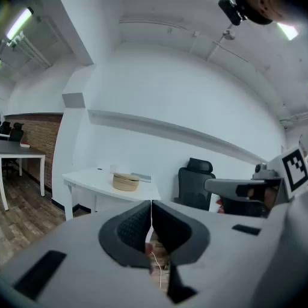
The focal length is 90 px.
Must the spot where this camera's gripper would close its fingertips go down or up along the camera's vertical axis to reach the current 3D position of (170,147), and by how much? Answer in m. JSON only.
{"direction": "up", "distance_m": 0.138}

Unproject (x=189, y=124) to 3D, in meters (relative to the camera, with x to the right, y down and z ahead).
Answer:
(0.441, -0.371, 1.067)

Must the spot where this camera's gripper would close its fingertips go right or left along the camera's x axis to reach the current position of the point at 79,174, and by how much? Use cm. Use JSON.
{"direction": "left", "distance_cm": 68.3}

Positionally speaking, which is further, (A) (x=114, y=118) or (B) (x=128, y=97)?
(A) (x=114, y=118)

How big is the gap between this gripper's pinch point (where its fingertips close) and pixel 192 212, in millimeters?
51

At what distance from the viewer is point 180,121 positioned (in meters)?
1.060

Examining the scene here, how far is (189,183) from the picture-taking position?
41.01 inches

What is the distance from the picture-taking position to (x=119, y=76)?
1015 mm

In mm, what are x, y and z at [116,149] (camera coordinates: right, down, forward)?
(-508, -60, 1144)

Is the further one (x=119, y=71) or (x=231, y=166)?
(x=231, y=166)

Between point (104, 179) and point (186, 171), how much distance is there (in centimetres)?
91.6

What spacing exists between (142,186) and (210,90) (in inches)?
66.03

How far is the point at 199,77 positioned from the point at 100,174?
1.962 meters

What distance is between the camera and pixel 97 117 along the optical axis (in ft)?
3.712

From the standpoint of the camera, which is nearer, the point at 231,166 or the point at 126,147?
the point at 126,147

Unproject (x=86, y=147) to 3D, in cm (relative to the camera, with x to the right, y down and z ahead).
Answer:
(-96.7, -9.9, 110.7)

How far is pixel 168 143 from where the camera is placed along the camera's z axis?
1.203m

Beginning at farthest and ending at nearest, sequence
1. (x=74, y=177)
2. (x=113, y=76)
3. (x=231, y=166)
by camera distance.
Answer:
(x=231, y=166) > (x=113, y=76) > (x=74, y=177)

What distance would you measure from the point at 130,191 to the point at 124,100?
3.478 ft

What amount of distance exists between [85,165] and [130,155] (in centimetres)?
68.8

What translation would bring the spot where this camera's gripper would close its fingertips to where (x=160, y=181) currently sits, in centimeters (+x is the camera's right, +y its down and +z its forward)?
(8.3, 31.4, 107.1)

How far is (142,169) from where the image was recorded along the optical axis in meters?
1.166

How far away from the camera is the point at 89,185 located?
0.535 metres

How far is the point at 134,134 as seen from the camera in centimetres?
116.9

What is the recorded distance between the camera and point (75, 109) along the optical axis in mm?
931

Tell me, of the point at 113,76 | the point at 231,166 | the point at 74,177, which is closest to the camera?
the point at 74,177

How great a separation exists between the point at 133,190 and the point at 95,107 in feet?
3.699
